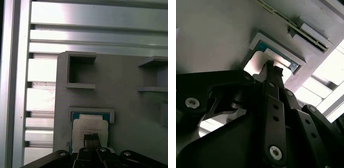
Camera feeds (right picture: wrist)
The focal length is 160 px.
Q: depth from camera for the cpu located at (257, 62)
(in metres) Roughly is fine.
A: 0.16 metres.
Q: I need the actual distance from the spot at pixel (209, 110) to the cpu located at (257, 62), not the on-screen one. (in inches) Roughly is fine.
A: 3 inches.
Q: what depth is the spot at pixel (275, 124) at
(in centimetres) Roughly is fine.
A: 8 centimetres.
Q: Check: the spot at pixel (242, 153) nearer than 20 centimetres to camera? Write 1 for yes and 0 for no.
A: 1
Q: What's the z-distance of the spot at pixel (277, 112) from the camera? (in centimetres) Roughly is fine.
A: 9 centimetres.
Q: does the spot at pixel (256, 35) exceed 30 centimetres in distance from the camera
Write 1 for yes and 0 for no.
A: 0
